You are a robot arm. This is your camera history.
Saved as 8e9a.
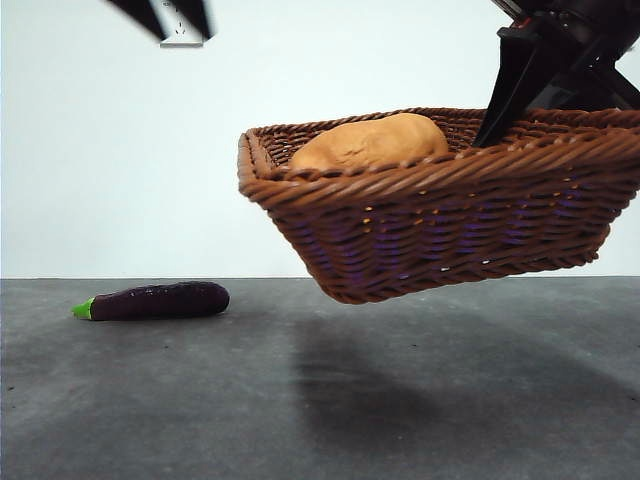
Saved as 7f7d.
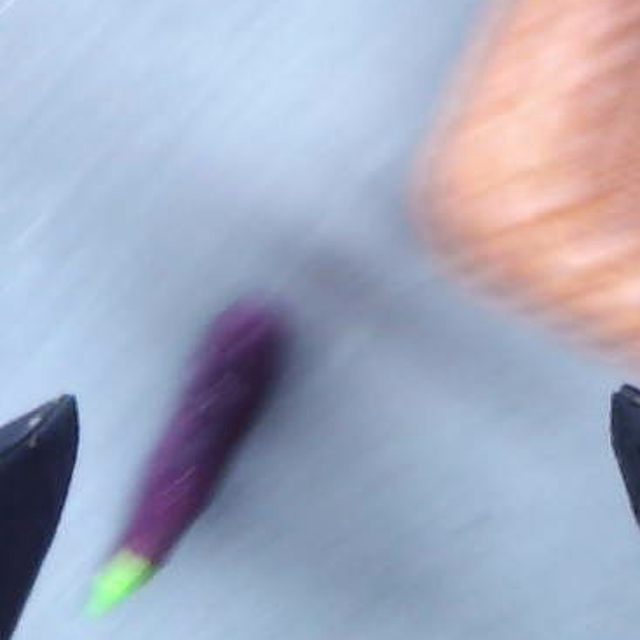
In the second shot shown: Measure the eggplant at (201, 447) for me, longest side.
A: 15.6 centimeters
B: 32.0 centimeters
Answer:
A
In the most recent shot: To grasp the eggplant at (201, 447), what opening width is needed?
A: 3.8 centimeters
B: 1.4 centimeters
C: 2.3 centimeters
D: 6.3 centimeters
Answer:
A
